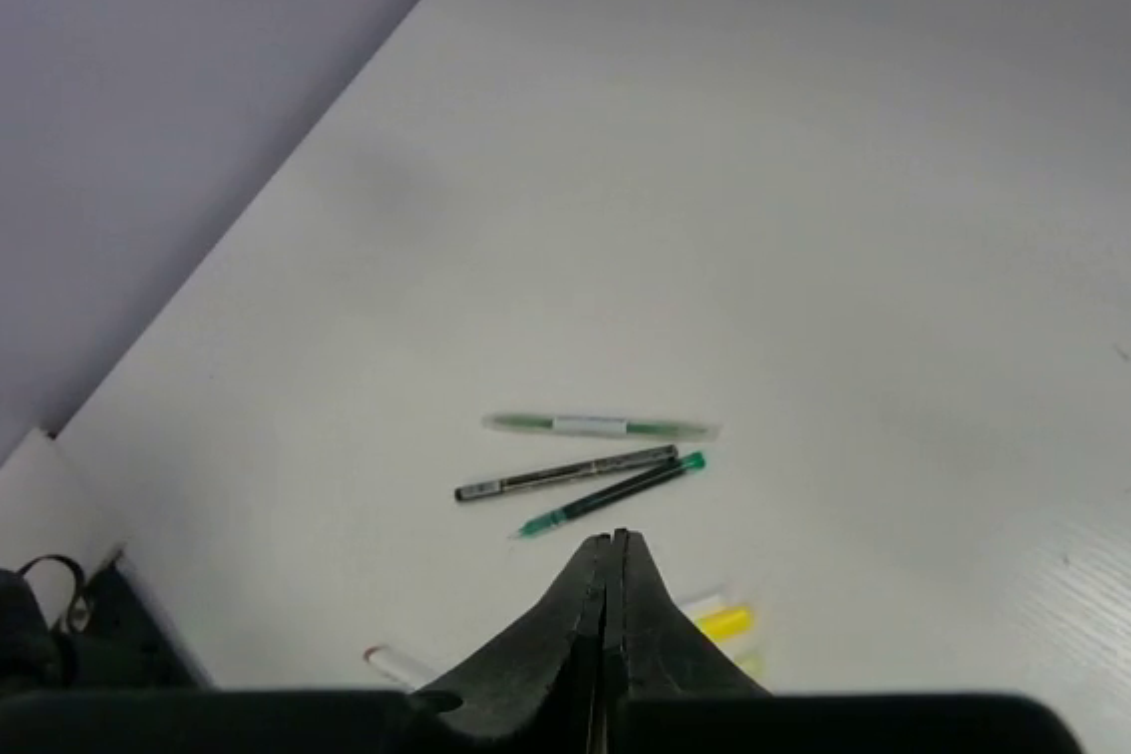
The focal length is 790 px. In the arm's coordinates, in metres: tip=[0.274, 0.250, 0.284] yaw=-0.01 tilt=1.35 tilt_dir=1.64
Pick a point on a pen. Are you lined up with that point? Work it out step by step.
Pen: pixel (689, 463)
Where the gripper would land if lowered vertically: (828, 718)
Error right in the picture ~ -0.058 m
Error up in the picture ~ 0.135 m
Picture right, in the arm's axes = (cos(yaw), sin(yaw)) = (cos(-0.01), sin(-0.01)) = (1.000, -0.010)
Picture up, in the arm's axes = (-sin(yaw), cos(yaw)) = (0.010, 1.000)
Move = error right * picture right + error up * picture up = -0.058 * (1.000, -0.010) + 0.135 * (0.010, 1.000) = (-0.057, 0.136) m
Goal = tip + move = (0.274, 0.250) + (-0.057, 0.136) = (0.217, 0.386) m
Distance to move = sqrt((-0.057)**2 + 0.136**2) = 0.147 m
Lined up (within 0.02 m)? 0.147 >= 0.02, so no
